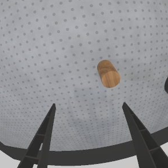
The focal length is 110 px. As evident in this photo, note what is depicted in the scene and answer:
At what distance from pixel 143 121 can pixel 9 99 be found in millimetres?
457

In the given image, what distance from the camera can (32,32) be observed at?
173 mm

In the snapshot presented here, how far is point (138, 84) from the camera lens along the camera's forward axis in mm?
249

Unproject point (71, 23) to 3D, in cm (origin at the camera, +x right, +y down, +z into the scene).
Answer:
(-2.1, -10.7, 17.0)

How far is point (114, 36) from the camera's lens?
18.5 centimetres

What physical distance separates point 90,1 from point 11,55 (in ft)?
0.638

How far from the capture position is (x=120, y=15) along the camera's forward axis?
162 mm

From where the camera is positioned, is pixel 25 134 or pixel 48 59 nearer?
pixel 48 59

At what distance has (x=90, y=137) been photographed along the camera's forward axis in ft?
1.228

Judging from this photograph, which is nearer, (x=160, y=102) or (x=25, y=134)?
(x=160, y=102)

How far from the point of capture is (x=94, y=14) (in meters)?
0.162

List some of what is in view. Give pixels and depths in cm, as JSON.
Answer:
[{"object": "cylinder", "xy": [108, 73], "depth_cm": 17.1}]

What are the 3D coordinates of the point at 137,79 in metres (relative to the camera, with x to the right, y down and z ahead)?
(0.130, -0.010, 0.241)

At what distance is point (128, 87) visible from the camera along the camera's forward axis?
0.252 meters

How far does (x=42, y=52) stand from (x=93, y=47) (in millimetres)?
101

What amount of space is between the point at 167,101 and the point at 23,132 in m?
0.559

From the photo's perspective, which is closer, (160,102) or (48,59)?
(48,59)

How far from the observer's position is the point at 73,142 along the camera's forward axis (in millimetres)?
393
